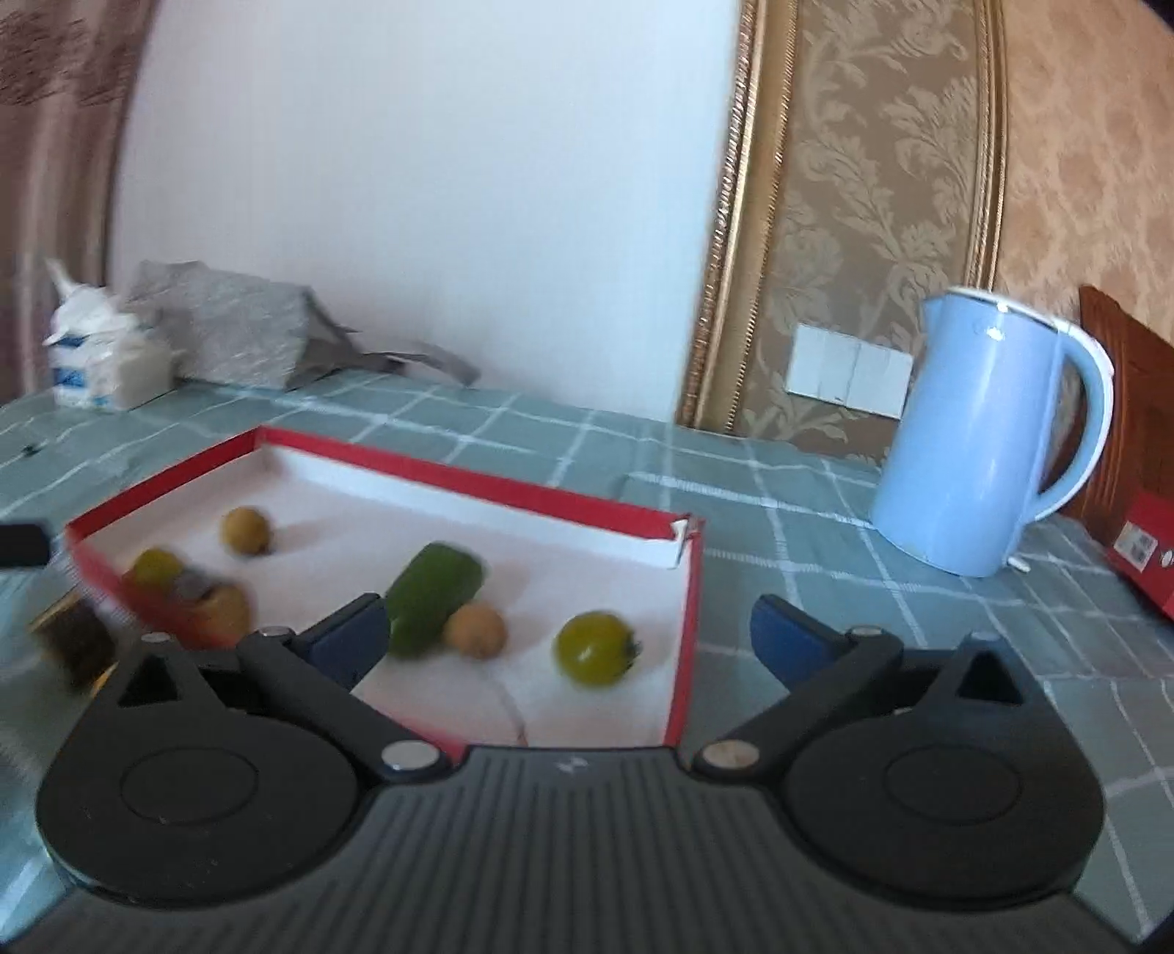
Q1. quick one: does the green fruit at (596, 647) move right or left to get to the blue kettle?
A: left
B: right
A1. B

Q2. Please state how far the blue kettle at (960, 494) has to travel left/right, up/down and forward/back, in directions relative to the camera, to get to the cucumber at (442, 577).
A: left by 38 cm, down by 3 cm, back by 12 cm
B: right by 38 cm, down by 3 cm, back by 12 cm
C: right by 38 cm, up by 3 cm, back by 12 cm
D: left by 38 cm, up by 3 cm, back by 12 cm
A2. A

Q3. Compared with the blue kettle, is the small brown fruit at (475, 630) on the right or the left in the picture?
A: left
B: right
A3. A

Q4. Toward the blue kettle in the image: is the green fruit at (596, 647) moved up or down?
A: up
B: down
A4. A

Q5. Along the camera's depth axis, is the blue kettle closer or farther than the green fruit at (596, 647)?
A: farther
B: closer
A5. A

